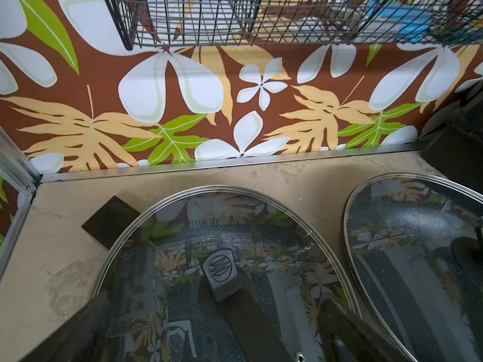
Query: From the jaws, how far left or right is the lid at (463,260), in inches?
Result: Right: 12 inches.
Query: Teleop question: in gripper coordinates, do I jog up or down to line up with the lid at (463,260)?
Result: Down.
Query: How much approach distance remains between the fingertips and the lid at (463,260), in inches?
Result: Around 5 inches.
